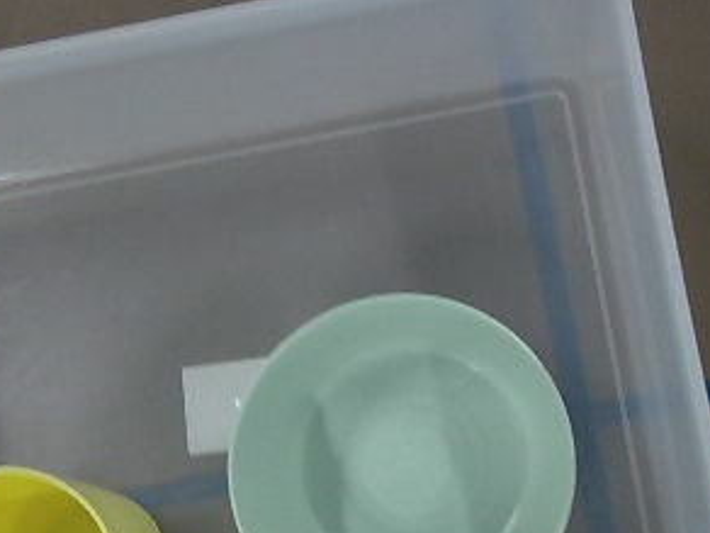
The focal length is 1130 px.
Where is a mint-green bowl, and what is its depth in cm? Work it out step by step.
Position in the image: (404, 449)
Edge pixels: (229, 468), (575, 468)
Span in the image = 575 − 229 = 346 px
Physical span ≈ 12.0 cm
Depth = focal length × physical span / span in the image = 1130 × 12.0 / 346 = 39.2 cm
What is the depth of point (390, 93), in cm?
44.3
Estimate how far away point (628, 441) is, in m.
0.43
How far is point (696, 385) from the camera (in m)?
0.33
